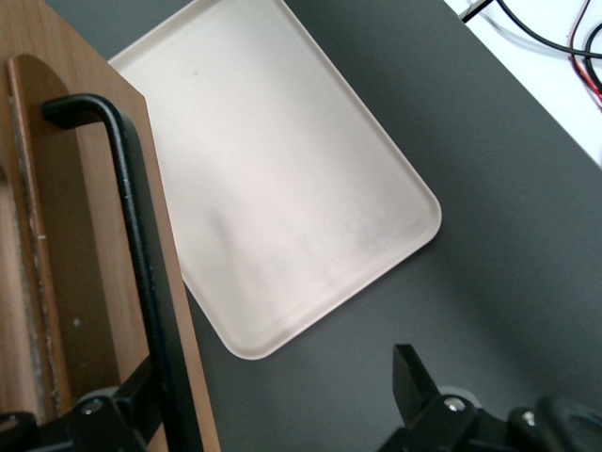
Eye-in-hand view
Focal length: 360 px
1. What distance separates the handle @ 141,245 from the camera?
Close to 12.4 centimetres.
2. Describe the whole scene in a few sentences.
A pale, rounded-corner tray lies on a dark grey surface. On the left is a wooden piece with a black bar handle, and black gripper parts reach in from the bottom edge. Some black and red wires rest on a white area in the top right corner.
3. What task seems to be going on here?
It isn't clear, but the gripper may be about to work with the wooden piece that has a handle.
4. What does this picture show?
It shows a view from a gripper looking down at a grey surface with a light tray and a wooden piece with a black handle.
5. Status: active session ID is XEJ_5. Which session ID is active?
The active session ID is XEJ_5.
